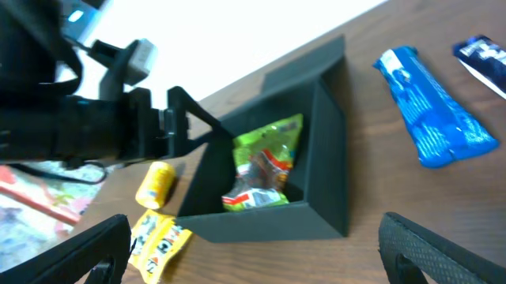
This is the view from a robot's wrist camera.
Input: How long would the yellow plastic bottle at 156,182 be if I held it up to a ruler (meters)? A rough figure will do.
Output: I'd guess 0.10 meters.
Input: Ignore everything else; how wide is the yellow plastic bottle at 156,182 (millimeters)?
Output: Looks like 55 millimeters.
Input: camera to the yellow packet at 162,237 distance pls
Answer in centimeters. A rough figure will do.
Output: Depth: 42 centimeters.
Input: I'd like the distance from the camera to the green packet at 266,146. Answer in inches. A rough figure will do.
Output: Estimated at 14 inches.
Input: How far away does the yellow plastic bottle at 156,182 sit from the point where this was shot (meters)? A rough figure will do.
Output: The depth is 0.53 meters.
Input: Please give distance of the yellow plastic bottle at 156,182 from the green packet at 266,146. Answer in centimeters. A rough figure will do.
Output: Somewhere around 29 centimeters.
